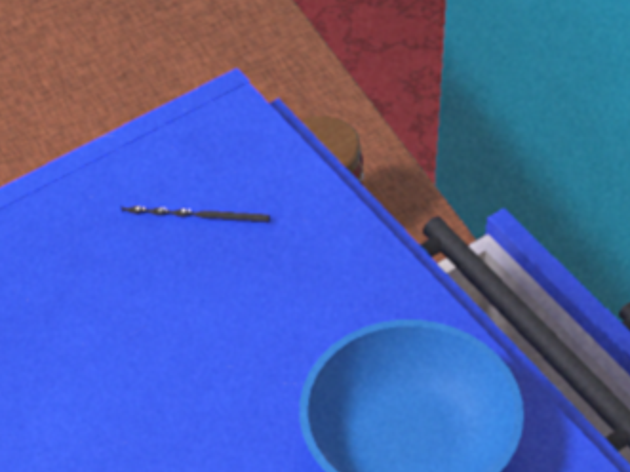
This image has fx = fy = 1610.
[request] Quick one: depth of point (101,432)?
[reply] Point (101,432) has a depth from the camera of 0.602 meters.
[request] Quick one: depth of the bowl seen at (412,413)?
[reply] The bowl seen at (412,413) has a depth from the camera of 0.600 meters.
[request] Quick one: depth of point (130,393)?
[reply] Point (130,393) has a depth from the camera of 0.613 meters.
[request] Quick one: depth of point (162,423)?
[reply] Point (162,423) has a depth from the camera of 0.604 meters.
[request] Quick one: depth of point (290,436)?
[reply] Point (290,436) has a depth from the camera of 0.599 meters.
